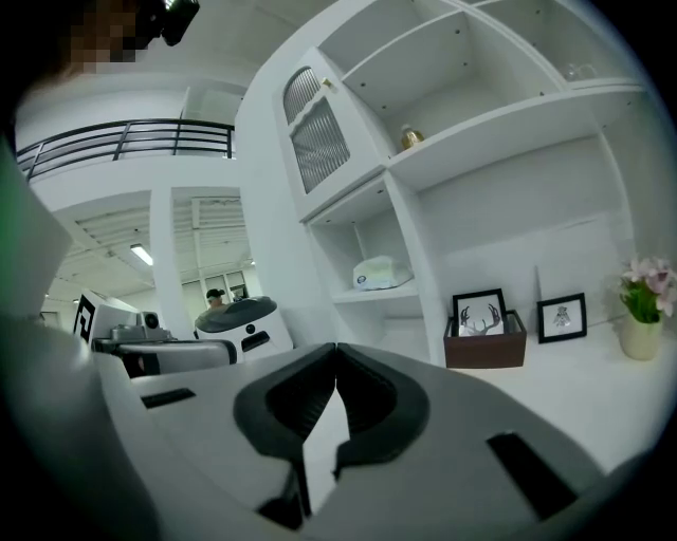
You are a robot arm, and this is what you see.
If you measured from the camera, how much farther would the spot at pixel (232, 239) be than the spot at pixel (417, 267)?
Depth difference is 3.156 m.

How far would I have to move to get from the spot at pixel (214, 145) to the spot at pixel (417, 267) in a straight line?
About 2.990 m.

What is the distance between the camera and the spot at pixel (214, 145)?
I'd say 1.635 m.

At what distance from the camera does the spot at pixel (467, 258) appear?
The depth is 0.406 m.

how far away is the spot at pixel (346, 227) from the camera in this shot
The spot at pixel (346, 227) sits about 0.590 m away.

